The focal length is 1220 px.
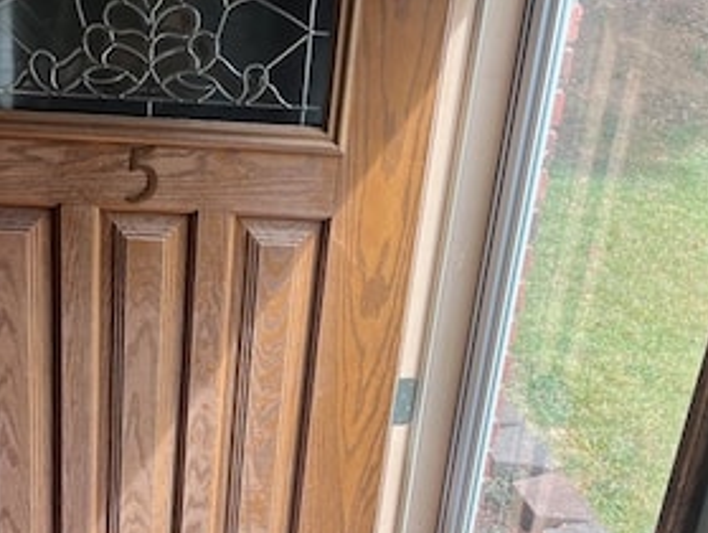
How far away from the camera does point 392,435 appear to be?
2118mm

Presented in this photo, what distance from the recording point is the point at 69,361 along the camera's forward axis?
1.91m

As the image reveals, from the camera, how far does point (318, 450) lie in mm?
2033

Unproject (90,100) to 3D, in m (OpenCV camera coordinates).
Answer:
(-0.39, -0.24, 1.78)

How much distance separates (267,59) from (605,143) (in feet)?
1.63

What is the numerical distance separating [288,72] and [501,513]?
33.1 inches

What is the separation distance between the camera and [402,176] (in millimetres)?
1872

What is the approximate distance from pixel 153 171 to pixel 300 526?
0.69 m

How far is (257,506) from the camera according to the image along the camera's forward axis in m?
2.07

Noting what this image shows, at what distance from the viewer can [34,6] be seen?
5.68 ft

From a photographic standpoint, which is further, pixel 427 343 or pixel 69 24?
pixel 427 343

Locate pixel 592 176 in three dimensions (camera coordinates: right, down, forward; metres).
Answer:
(0.34, -0.13, 1.80)

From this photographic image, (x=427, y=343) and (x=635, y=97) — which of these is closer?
(x=635, y=97)

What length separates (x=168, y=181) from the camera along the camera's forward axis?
1811mm

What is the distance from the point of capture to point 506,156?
6.36 feet

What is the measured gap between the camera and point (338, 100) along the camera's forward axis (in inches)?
70.9

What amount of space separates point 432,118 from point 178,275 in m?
0.45

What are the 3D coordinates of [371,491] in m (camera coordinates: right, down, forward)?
(0.03, 0.39, 2.09)

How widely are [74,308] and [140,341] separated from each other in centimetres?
12

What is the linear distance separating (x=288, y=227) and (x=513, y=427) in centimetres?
52
